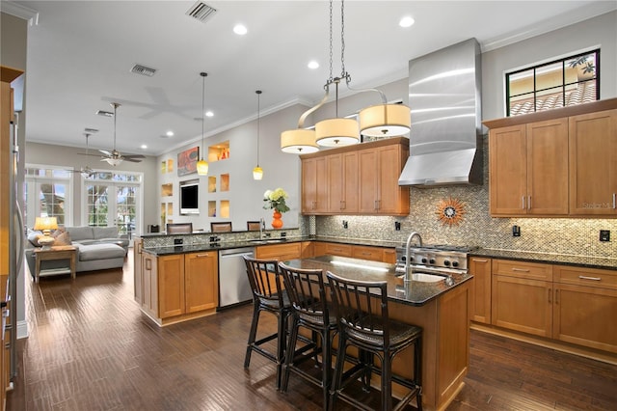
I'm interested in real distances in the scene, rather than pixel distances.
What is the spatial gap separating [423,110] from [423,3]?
1.42 metres

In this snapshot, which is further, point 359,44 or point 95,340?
point 359,44

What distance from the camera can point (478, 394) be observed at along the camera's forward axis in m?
2.36

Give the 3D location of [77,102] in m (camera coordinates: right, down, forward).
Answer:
(-4.49, -2.00, 6.03)

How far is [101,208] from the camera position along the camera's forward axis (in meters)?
10.3

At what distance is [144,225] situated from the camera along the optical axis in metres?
11.1

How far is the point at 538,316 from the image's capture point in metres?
3.20

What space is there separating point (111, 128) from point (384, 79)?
6946 mm

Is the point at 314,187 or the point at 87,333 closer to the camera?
the point at 87,333

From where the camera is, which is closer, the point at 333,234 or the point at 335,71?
the point at 335,71

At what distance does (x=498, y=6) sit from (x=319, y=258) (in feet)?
10.6

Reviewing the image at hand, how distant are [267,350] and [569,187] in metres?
3.51

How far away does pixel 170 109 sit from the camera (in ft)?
21.4

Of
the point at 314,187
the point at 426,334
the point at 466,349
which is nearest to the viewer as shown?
the point at 426,334

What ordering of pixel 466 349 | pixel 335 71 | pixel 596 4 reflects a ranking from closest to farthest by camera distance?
pixel 466 349, pixel 596 4, pixel 335 71

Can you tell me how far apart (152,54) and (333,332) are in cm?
420

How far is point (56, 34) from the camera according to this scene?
3.69 meters

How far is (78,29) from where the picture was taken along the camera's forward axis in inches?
141

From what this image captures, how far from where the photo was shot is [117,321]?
3922 millimetres

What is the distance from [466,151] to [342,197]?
6.77 feet

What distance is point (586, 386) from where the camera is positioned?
2479 mm

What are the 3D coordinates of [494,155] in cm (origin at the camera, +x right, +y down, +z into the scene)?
(220, -59, 367)

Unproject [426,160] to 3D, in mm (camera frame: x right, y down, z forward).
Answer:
(1611, -611, 4227)
